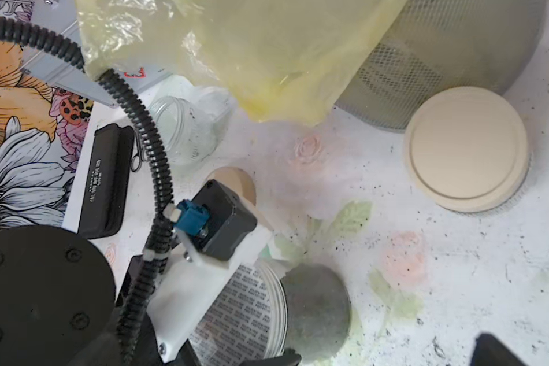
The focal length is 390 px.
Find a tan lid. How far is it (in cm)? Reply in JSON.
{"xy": [467, 151], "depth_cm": 26.7}
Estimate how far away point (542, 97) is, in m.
0.32
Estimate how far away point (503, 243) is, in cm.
30.2
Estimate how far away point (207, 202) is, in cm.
23.8
